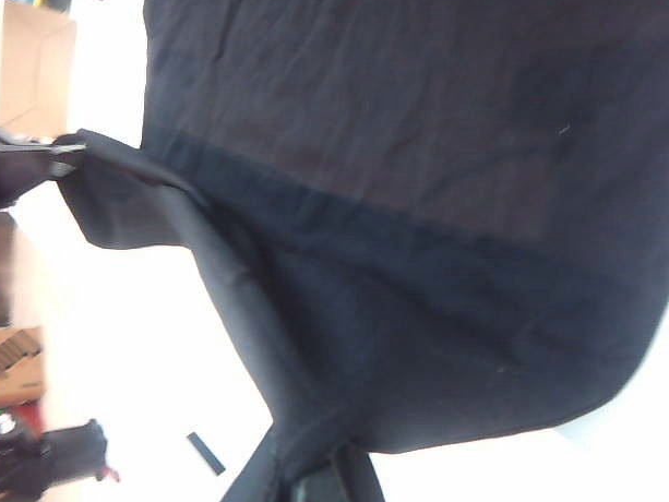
Question: closer to camera: the spot at (141,334) or the spot at (534,82)?
Answer: The spot at (534,82).

Question: Work out how far the spot at (668,148) is from the camera's viewpoint. (in m)
Answer: Roughly 0.162m.

Question: is the spot at (597,192) further away than 0.4m from cam
Yes or no?
Answer: no

Question: Would the spot at (381,271) be farther from the viewpoint than the spot at (277,78)? Yes or no?
Answer: no

Question: Camera-to-spot at (514,342) range (m)?
Answer: 0.197m, roughly.

Question: How far is the spot at (534,82) from the spot at (597,192) (m)?
Answer: 0.052m

